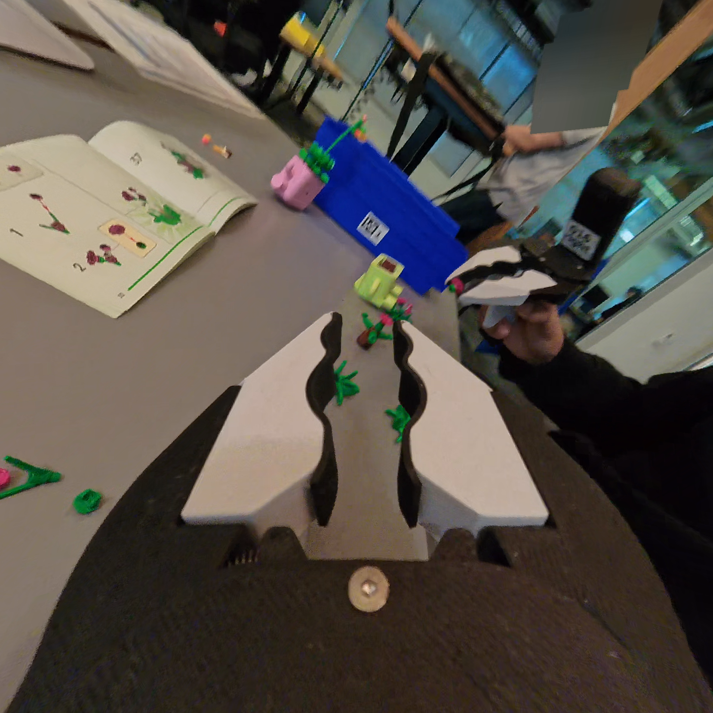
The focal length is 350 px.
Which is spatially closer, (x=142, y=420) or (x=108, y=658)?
(x=108, y=658)

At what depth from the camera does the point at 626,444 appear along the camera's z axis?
1.255ft

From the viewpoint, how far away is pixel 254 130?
1.899 feet

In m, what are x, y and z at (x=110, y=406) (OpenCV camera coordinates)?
(-0.110, 0.022, 0.162)

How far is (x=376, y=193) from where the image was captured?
1.646ft

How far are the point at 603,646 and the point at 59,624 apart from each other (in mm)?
76

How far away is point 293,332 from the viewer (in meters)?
0.285

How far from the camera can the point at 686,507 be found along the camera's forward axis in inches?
9.87

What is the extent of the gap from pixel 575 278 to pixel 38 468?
0.394 meters

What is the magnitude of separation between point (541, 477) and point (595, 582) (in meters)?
0.019

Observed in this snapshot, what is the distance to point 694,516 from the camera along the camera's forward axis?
0.242 metres

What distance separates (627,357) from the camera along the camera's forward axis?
2742 millimetres

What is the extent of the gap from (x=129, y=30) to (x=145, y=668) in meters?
0.744

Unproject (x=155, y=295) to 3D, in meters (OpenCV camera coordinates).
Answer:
(-0.123, -0.038, 0.220)

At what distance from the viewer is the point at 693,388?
0.324 m

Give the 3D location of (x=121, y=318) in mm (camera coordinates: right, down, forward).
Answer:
(-127, -21, 195)

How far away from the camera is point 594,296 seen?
165.93 inches

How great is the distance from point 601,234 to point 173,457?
38.6 centimetres

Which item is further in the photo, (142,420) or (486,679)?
(142,420)

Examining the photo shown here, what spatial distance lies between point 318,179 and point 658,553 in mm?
489
